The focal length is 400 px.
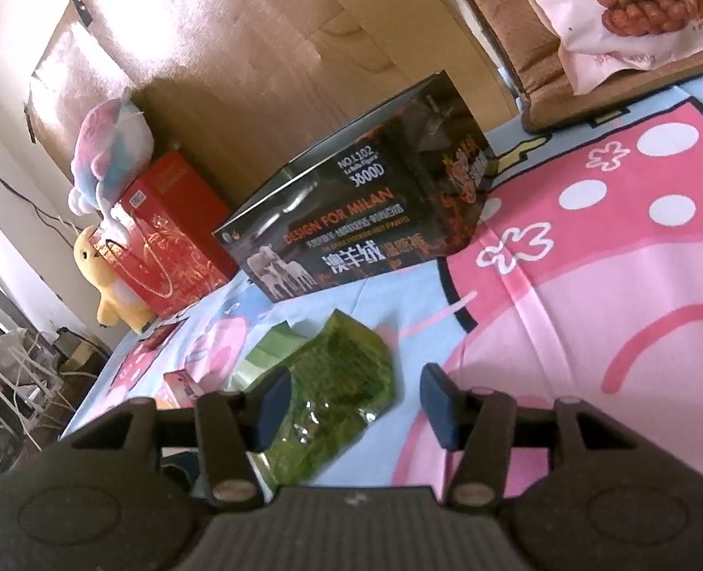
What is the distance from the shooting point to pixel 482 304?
179 mm

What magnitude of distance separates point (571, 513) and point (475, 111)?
1.438ft

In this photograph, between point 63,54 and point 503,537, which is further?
point 63,54

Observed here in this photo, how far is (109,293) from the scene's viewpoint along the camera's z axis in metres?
0.643

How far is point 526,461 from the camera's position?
0.326ft

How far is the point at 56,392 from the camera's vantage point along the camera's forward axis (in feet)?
2.407

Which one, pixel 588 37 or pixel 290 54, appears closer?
pixel 588 37

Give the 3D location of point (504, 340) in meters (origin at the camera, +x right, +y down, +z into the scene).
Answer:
(0.061, 0.022, 0.153)

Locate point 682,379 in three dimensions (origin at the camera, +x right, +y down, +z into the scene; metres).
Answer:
(0.099, 0.029, 0.089)

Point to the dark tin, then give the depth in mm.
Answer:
[359, 230], 248 mm

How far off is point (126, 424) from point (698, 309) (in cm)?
16.8

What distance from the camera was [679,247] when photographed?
0.118 meters

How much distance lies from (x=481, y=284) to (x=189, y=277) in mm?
479

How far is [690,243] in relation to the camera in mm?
115

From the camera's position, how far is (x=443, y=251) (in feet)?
0.756

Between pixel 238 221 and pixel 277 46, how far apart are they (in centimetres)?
25.3

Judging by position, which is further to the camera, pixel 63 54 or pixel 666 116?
pixel 63 54

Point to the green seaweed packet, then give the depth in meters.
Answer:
(334, 393), 0.180 meters

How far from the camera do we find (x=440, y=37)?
36.1 centimetres
